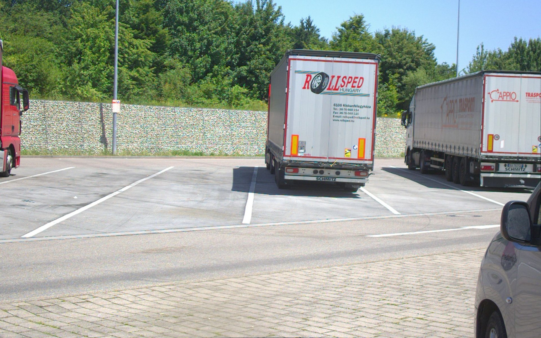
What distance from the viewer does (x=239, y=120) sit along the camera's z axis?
54.7 m

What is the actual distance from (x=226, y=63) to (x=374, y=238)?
4229 centimetres

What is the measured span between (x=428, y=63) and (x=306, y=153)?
155 feet

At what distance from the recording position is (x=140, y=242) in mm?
15016

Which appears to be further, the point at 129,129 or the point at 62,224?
the point at 129,129

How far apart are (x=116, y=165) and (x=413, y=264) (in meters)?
28.2

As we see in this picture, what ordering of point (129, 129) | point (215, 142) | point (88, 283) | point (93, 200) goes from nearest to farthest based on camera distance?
point (88, 283) < point (93, 200) < point (129, 129) < point (215, 142)

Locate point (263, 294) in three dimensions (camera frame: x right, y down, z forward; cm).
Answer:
(-4, 120, 907)

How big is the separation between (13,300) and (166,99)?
4631 centimetres

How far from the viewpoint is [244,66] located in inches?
2352

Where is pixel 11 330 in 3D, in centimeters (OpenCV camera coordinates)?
(-192, 122, 718)

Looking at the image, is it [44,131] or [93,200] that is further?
[44,131]

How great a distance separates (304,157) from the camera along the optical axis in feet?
87.6

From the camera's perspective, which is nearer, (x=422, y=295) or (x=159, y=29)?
(x=422, y=295)

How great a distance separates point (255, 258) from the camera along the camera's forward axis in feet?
42.2

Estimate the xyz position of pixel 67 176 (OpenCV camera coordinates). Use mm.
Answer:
(-6359, 352, 30491)

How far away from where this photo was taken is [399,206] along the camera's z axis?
24.5 m

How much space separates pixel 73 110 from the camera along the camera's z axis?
154ft

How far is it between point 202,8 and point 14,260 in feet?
153

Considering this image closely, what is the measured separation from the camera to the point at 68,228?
17018 millimetres

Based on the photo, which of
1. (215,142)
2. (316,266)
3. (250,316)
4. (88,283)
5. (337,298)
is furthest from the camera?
(215,142)

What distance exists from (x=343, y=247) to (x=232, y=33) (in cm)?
4530

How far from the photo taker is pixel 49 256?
1287 centimetres
